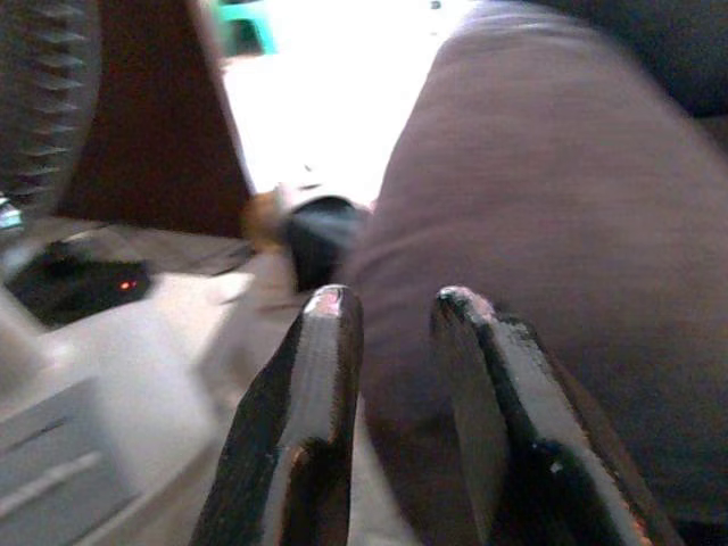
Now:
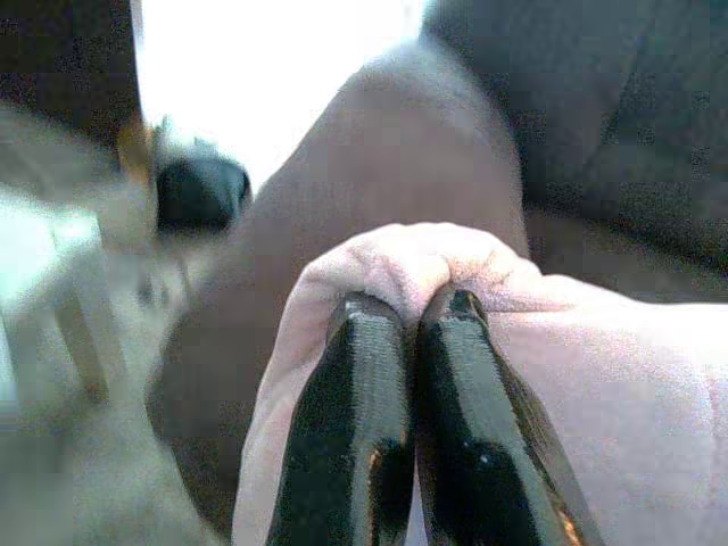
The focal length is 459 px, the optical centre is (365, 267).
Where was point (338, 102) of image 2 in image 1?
[429, 68]
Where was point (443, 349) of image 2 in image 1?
on the gripper
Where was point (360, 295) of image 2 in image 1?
moved
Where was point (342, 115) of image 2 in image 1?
[437, 71]
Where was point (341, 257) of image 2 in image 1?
moved
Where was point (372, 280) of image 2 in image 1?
moved
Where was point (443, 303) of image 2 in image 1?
on the gripper
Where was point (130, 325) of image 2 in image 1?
hidden
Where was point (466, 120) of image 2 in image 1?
[569, 36]
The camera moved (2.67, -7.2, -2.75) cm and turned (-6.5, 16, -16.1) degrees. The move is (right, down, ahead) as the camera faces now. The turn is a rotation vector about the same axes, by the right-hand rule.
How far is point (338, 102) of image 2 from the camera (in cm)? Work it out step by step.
In image 1: (429, 68)
Lens distortion: small
Without the rotation = (429, 68) rotated by (6.5, -16, 16.1) degrees = (364, 16)
Shift in y = 16 - 102 = -86 px
Pixels from centre = 16 - 267 = -251 px
Depth = (focal length * move down - pixels from centre * move ahead) / shift = (459 * (-7.2) - (-251) * (-2.75)) / (-86) = (-3304.8 - 690.25) / (-86) = -3995.05 / (-86) = 46.5 cm
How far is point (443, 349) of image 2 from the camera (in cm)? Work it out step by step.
In image 1: it moves with the camera, so can't triangulate
Depth by eye: about 6.9 cm
